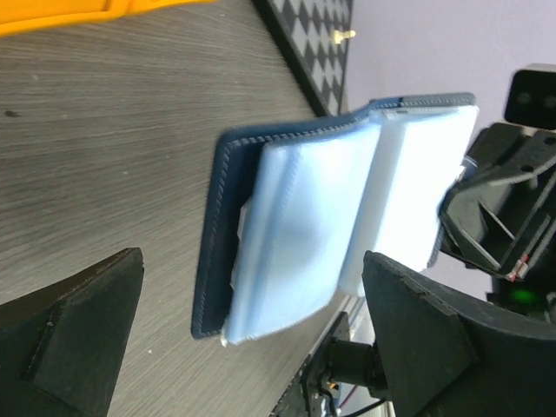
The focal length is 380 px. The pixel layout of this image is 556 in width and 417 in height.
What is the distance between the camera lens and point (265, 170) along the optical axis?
0.12m

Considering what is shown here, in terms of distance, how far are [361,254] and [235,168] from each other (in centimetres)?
8.9

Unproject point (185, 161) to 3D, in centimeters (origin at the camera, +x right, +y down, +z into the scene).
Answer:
(-7.8, -4.0, 31.1)

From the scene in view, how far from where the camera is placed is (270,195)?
12.9 cm

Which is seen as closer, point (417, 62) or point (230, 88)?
point (230, 88)

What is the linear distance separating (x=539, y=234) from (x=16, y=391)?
0.938 feet

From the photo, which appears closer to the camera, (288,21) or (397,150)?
(397,150)

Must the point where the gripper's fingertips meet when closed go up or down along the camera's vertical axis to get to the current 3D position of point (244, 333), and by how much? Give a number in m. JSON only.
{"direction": "down", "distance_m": 0.033}

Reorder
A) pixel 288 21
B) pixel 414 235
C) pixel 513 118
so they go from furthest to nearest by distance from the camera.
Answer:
1. pixel 288 21
2. pixel 513 118
3. pixel 414 235

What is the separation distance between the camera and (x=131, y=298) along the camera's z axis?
0.13 metres

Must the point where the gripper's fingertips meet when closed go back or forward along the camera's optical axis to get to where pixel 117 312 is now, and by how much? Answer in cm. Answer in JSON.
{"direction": "back", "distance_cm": 3.0}

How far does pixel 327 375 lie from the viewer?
56.9 centimetres

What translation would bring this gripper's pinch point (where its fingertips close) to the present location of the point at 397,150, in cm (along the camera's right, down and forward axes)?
(6.2, -4.3, 1.3)

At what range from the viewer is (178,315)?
0.30m

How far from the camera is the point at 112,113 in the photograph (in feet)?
0.80

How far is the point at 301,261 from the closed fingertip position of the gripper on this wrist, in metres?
0.02

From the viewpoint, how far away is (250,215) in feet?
0.43

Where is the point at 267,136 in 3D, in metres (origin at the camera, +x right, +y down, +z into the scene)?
(-0.004, -0.024, 0.125)

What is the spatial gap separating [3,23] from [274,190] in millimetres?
140

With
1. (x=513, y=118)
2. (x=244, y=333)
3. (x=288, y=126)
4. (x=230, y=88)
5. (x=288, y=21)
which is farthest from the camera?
(x=288, y=21)

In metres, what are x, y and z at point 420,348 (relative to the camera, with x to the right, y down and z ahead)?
(0.037, 0.036, 0.098)

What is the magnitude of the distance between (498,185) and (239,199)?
176 millimetres

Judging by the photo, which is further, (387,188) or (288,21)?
(288,21)

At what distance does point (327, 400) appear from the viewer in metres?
0.57

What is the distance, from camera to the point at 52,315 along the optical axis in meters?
0.08

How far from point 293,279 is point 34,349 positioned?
102mm
